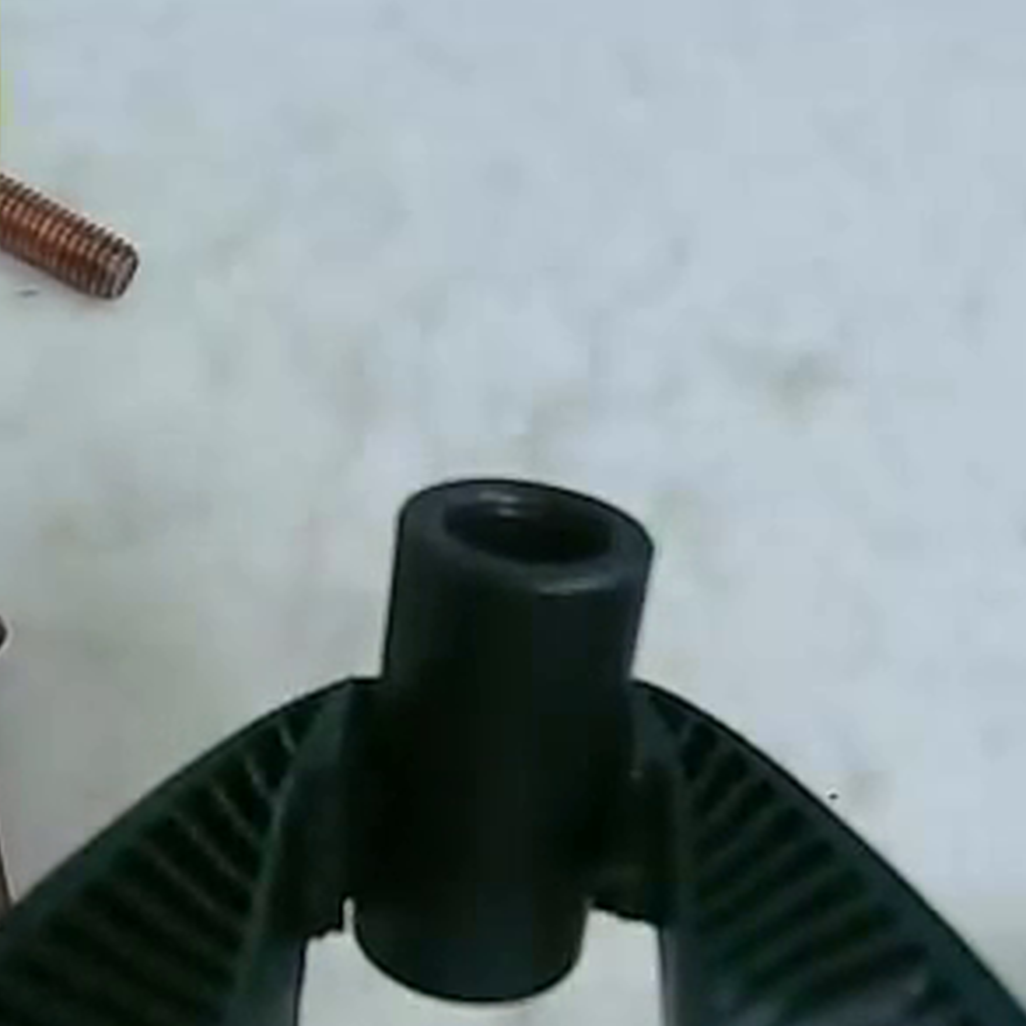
The physical width of the upright black sleeve comes out to 21 mm.
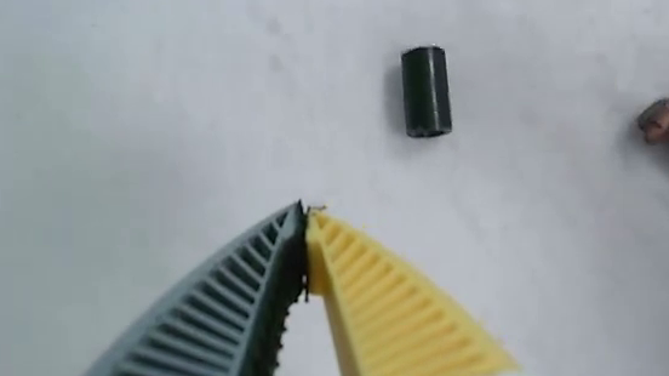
The physical width of the loose sleeve comes out to 19 mm.
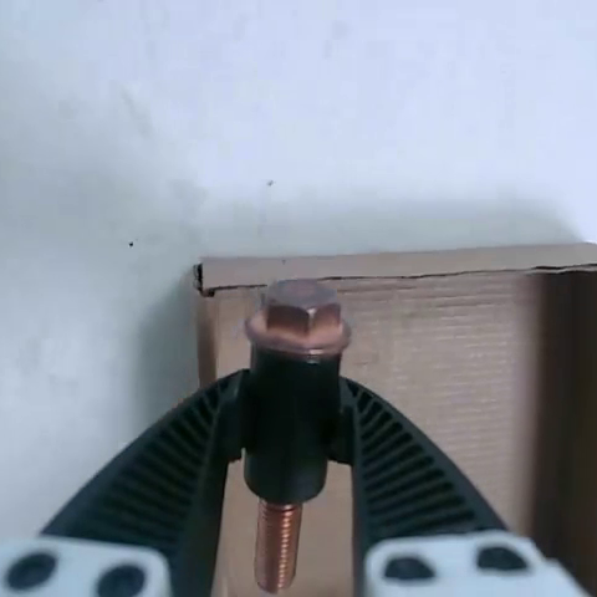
The physical width of the black sleeve comes out to 20 mm.
